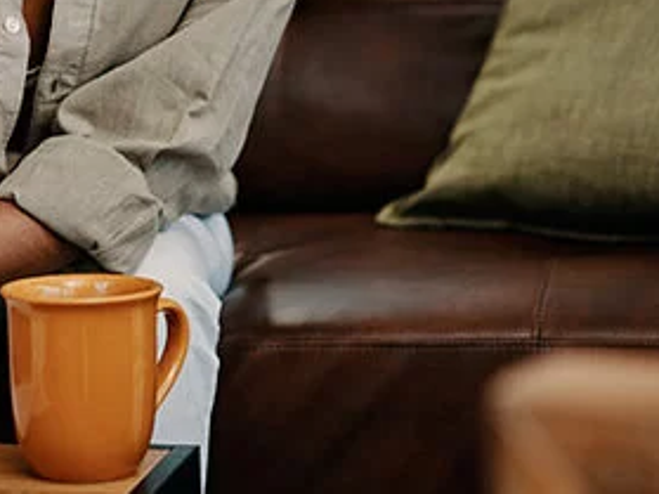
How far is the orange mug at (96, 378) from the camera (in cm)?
106.9
